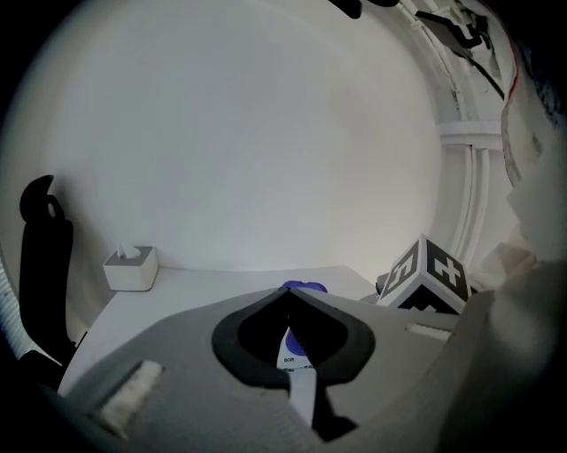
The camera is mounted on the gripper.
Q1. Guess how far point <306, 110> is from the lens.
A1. 33.8 centimeters

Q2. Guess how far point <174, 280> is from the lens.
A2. 28.5 centimeters

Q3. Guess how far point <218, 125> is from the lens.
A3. 28.0 centimeters

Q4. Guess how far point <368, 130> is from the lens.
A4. 42.7 centimeters

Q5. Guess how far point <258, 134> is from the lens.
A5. 32.0 centimeters

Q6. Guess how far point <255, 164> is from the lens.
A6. 34.1 centimeters

